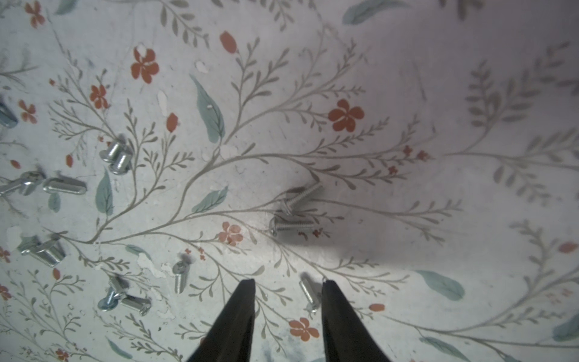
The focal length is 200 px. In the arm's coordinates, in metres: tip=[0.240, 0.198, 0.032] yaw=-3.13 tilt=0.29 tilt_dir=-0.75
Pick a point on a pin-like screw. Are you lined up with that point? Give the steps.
Pin-like screw: pixel (304, 283)
Going straight down, the gripper lands at: (297, 258)
Offset right in the picture ≈ 0.005 m
Offset up in the picture ≈ -0.012 m
Picture right, in the arm's axes = (cos(yaw), sin(yaw)) = (cos(-3.13), sin(-3.13)) = (-1.000, -0.012)
Picture up, in the arm's axes = (-sin(yaw), cos(yaw)) = (0.012, -1.000)
Move = offset right × picture right + offset up × picture up = 0.005 × (-1.000, -0.012) + (-0.012) × (0.012, -1.000) = (-0.005, 0.012) m
Target = tip + move = (0.240, 0.198) + (-0.005, 0.012) = (0.235, 0.210) m
Distance to move = √((-0.005)² + 0.012²) = 0.013 m
Lined up (within 0.02 m)? 0.013 < 0.02, so yes
